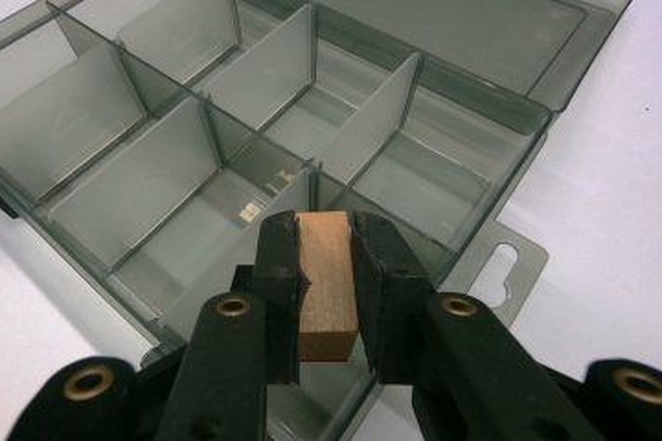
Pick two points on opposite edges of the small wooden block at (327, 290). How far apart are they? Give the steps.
Physical size ≈ 3.4 cm
Edges: (325, 211), (329, 360)
Size in pixels = √((329 - 325)² + (360 - 211)²) = 149 px
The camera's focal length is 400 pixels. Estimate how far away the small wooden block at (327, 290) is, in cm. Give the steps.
Depth = focal length · physical size / size in pixels = 400 · 3.4 / 149 = 9.1 cm
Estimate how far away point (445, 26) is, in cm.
20.8
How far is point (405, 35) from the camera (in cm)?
20.7
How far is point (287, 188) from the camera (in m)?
0.10
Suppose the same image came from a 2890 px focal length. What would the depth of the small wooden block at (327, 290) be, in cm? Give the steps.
Depth = focal length · physical size / size in pixels = 2890 · 3.4 / 149 = 65.9 cm
